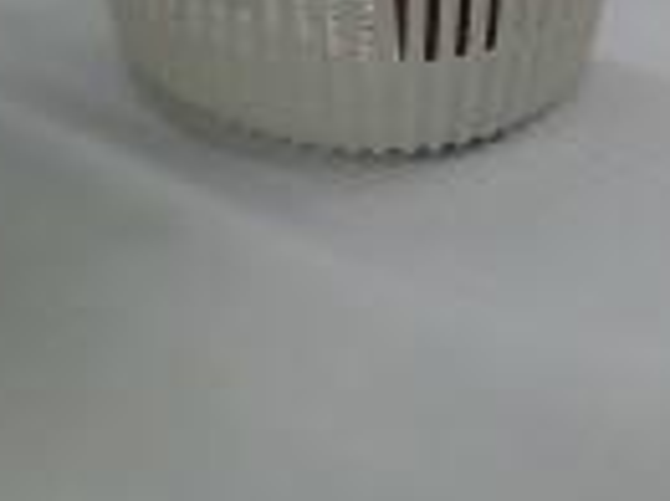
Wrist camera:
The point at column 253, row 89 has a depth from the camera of 28.2 centimeters.
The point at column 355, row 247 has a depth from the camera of 26.9 centimeters.
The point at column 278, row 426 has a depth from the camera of 22.6 centimeters.
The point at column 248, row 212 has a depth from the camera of 28.0 centimeters.
